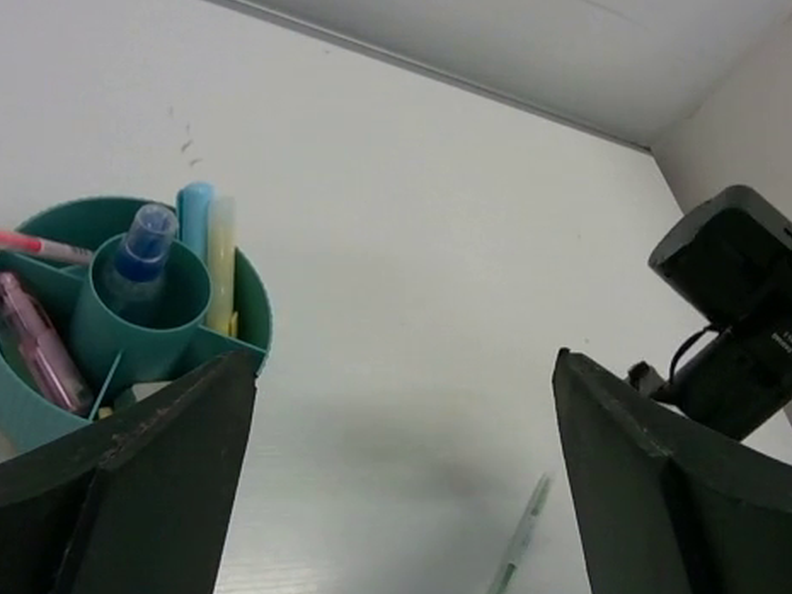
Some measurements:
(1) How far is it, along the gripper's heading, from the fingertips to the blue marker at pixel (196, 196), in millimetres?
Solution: 207mm
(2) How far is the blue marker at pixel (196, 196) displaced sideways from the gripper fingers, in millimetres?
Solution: Left by 128mm
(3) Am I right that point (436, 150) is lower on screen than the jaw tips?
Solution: No
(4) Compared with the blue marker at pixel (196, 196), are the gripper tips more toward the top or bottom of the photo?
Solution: Bottom
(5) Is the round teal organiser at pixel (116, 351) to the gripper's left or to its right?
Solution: Left
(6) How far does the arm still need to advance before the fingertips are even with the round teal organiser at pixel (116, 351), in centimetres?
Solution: 11.1cm
